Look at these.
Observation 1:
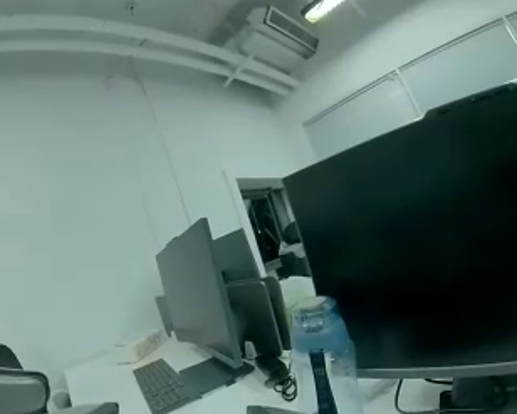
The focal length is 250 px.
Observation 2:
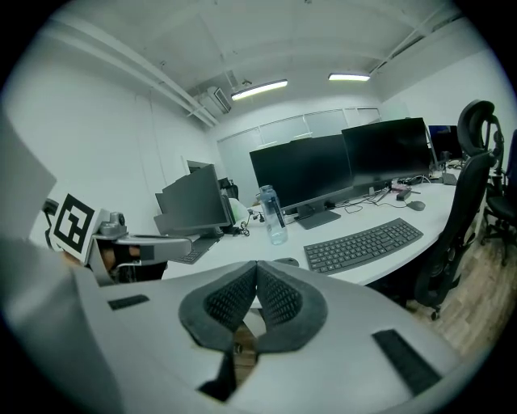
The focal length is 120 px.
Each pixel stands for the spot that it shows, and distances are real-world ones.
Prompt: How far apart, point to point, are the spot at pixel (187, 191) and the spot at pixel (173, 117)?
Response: 2.23 m

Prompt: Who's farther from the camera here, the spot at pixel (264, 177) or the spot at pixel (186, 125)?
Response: The spot at pixel (186, 125)

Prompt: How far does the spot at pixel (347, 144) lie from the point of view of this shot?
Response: 0.58 m

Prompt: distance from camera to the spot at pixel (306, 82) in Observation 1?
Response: 3.10 m

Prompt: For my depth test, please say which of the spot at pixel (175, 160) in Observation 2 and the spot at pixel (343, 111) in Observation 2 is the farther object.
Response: The spot at pixel (343, 111) in Observation 2

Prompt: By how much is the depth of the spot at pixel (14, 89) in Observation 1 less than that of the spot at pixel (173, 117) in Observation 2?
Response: 0.47 m

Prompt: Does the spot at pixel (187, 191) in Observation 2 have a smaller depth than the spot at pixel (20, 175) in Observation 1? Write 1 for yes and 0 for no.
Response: 1

